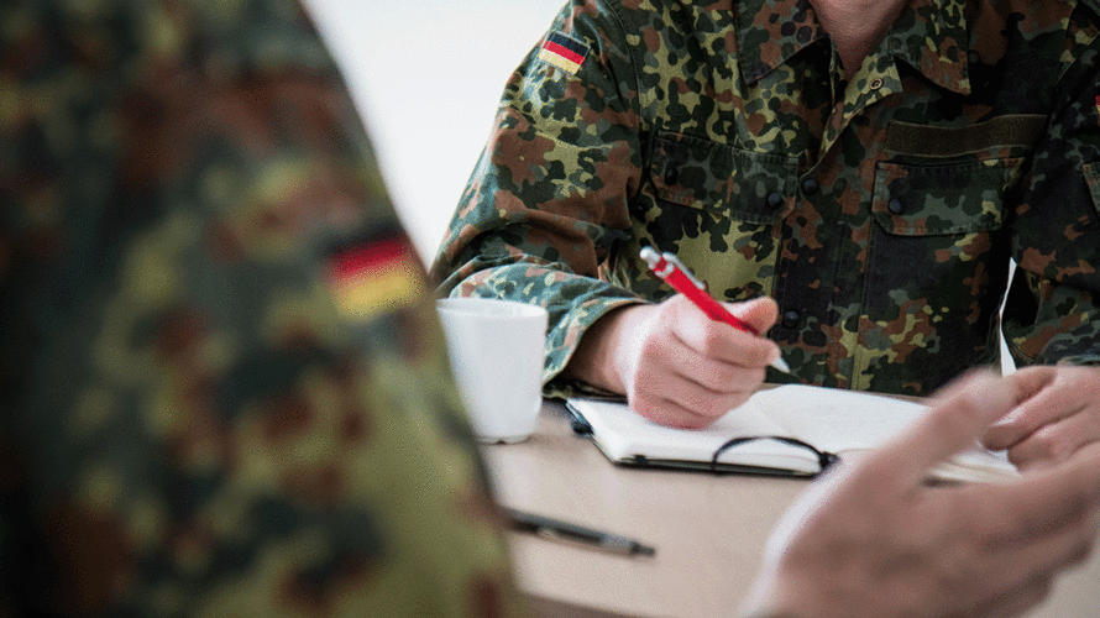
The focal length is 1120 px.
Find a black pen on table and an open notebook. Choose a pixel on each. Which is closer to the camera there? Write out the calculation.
Black pen on table: at (575, 534), depth ≈ 56.3 cm
Open notebook: at (778, 418), depth ≈ 78.2 cm
Compare the depths: 56.3 < 78.2
Closer: black pen on table
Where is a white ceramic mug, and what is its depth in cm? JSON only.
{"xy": [497, 362], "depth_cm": 69.8}
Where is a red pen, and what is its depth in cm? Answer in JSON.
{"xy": [696, 293], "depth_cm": 73.6}
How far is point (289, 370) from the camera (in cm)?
31.7
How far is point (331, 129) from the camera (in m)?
0.32
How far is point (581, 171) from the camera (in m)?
1.04
